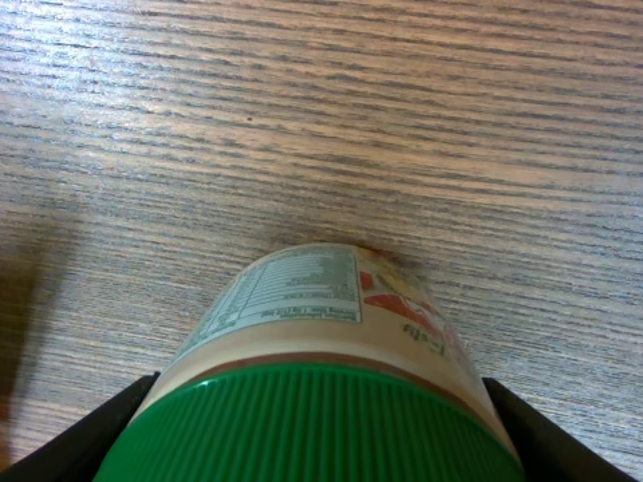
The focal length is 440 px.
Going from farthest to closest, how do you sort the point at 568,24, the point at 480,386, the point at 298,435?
the point at 568,24
the point at 480,386
the point at 298,435

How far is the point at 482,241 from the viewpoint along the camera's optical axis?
0.11 m

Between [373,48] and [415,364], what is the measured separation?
75 mm

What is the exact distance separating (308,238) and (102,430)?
0.07m

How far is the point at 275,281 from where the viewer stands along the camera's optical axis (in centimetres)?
8.9

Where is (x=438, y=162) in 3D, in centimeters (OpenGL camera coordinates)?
(2.9, 2.0, -10.9)

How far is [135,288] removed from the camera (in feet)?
0.41

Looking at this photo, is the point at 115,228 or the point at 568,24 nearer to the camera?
the point at 568,24

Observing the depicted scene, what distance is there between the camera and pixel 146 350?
0.426 ft

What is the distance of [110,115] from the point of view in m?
0.11

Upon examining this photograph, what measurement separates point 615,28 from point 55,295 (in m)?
0.16

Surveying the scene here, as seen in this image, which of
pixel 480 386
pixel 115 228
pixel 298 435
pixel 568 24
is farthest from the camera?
pixel 115 228

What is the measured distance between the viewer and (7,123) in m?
0.12

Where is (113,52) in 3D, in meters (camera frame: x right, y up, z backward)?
(-0.052, 0.047, -0.108)

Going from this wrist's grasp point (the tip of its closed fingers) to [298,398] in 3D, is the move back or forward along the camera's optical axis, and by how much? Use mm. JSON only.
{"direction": "back", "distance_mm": 39}

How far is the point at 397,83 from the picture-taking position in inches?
4.13

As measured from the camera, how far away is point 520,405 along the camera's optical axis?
0.08m

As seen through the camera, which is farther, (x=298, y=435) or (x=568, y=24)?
(x=568, y=24)

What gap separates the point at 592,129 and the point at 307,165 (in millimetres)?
70

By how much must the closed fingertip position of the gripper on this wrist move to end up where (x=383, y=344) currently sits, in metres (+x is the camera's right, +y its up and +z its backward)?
(0.010, 0.019, 0.028)

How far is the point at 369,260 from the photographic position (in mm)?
106

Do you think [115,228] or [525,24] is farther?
[115,228]

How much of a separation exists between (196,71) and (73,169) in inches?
1.73

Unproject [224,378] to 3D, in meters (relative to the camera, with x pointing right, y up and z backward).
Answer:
(-0.014, -0.019, -0.061)

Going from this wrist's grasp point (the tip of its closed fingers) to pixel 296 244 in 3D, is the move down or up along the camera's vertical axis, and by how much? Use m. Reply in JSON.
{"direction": "up", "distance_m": 0.034}

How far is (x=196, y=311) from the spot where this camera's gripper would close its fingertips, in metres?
0.05

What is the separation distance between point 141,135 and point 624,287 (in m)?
0.13
